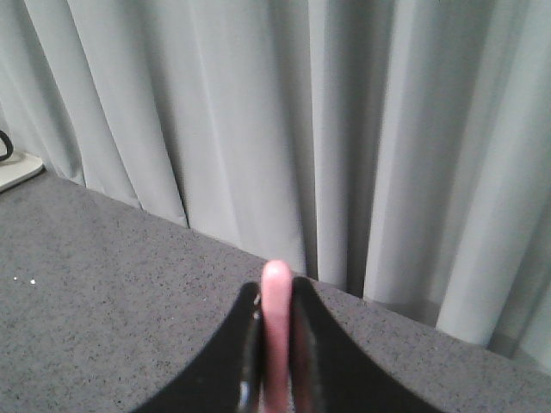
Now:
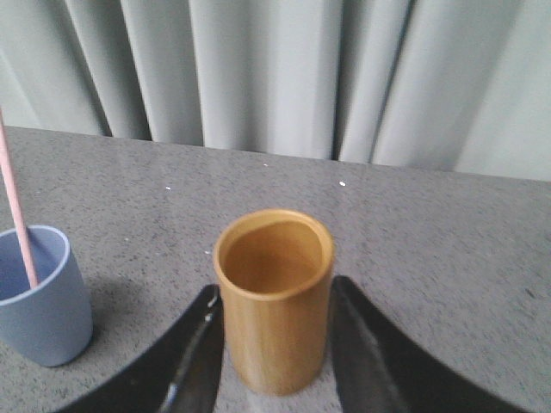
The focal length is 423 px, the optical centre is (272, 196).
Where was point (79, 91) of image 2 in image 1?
[296, 227]
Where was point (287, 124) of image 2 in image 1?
out of view
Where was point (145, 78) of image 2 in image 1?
[386, 237]
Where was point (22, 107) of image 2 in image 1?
[227, 226]
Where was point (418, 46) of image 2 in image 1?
out of view
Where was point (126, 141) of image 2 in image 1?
[337, 296]
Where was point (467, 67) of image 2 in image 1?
out of view
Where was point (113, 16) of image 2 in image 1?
[365, 159]
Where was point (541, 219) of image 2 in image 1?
out of view
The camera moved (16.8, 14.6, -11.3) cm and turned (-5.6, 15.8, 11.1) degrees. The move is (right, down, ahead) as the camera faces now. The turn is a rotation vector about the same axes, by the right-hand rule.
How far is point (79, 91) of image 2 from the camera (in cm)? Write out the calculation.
Same point in image 1: (296, 227)
Lens distortion: small
Without the rotation = (296, 227) rotated by (5.6, -15.8, -11.1) degrees = (180, 192)
Parallax in x = 180 − 79 = 101 px
Pixels from centre = 180 − 272 = -92 px
Depth = (focal length × move right − pixels from centre × move ahead) / parallax = (423 × 16.8 − (-92) × (-11.3)) / 101 = (7106.4 − 1039.6) / 101 = 6066.8 / 101 = 60.1 cm
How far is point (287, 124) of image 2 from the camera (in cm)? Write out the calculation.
Same point in image 1: out of view, so can't triangulate
Estimated depth ≈ 57.3 cm
